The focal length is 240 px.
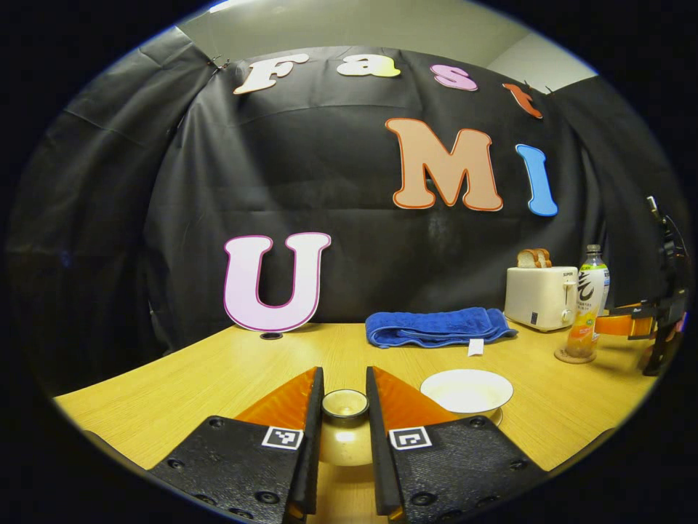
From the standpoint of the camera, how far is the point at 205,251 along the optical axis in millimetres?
603

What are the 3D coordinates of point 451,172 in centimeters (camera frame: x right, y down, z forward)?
(30.1, -29.9, 59.5)

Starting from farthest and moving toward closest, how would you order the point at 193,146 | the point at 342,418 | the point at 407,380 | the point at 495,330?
the point at 193,146, the point at 495,330, the point at 407,380, the point at 342,418

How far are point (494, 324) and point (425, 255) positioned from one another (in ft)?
0.968

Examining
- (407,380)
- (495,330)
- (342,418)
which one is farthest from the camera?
(495,330)

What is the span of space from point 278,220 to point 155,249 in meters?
0.403

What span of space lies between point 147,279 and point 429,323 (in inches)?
32.17

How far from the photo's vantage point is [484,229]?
0.627 meters

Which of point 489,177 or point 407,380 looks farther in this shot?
point 489,177

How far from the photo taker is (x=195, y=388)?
23.2 centimetres

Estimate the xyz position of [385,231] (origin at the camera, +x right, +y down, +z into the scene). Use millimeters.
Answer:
(103, -99, 644)

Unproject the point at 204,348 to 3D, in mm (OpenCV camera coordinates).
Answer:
(-312, 211, 402)

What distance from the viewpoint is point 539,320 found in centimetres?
42.2

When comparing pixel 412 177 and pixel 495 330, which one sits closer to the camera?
pixel 495 330

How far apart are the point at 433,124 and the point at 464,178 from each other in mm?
228

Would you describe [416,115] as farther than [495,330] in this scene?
Yes

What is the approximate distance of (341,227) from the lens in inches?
25.69

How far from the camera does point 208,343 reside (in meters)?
0.432

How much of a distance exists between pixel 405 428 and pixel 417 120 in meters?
0.798

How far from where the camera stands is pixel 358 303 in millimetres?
673

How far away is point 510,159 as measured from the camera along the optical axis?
598mm

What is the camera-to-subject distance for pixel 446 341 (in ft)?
1.441

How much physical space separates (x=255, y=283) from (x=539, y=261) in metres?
0.799
